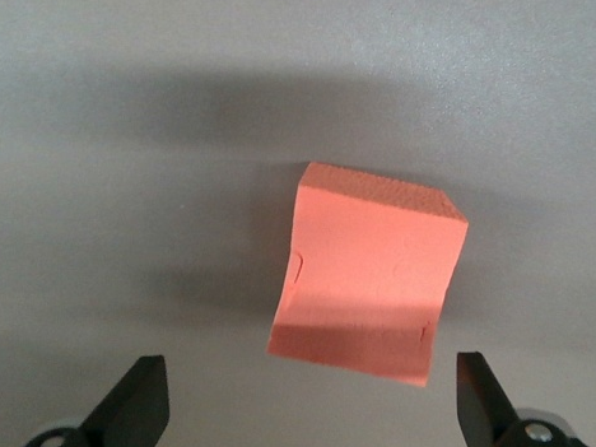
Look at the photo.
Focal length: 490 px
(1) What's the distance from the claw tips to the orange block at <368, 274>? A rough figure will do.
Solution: about 4 cm
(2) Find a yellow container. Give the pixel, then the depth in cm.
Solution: not in view
